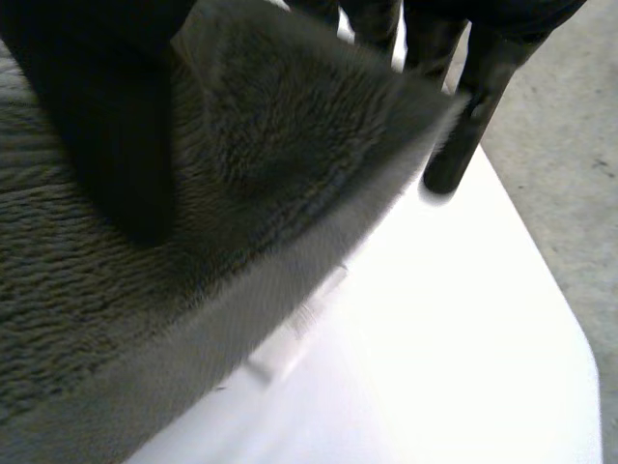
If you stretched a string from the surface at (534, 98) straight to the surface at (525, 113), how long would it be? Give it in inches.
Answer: It's about 0.8 in.
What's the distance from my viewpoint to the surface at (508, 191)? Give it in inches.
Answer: Depth: 20.9 in.
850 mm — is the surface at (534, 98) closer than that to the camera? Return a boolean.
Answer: true
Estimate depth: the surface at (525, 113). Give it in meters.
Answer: Around 0.490 m.
